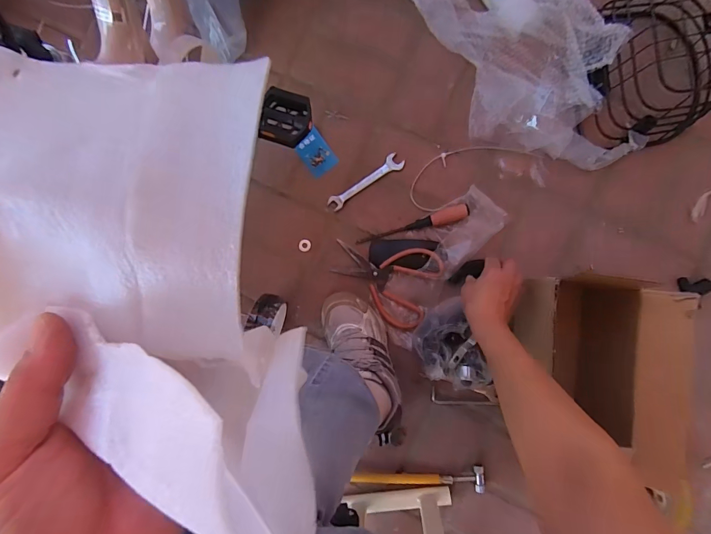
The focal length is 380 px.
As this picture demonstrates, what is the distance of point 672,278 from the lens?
634 millimetres

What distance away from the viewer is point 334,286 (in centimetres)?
67.9

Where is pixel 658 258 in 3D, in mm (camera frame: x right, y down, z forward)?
(514, -14, 640)

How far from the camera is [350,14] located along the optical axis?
2.217 ft

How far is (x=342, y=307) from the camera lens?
2.110 ft

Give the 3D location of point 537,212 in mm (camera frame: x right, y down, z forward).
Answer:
(323, -96, 670)

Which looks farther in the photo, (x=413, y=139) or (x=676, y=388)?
(x=413, y=139)

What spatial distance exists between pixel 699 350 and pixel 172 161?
86.0 cm

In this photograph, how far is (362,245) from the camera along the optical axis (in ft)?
2.21

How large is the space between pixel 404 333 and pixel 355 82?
462 mm

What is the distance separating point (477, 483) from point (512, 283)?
1.189 feet

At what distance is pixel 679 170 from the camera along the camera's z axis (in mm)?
658

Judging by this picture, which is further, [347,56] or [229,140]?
[347,56]

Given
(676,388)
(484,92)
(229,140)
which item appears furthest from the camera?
(484,92)

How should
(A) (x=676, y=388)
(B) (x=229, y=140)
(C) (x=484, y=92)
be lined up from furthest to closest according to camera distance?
1. (C) (x=484, y=92)
2. (A) (x=676, y=388)
3. (B) (x=229, y=140)

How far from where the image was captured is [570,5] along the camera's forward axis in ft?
1.85

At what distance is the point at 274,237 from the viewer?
696 millimetres

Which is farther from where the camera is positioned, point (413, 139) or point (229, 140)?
point (413, 139)

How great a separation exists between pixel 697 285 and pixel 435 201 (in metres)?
0.45

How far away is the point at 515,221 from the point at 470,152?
0.14 meters

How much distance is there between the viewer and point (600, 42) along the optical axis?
1.798ft

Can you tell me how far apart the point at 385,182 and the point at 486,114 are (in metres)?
0.20

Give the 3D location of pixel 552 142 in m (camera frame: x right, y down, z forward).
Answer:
(0.329, -0.207, 0.629)
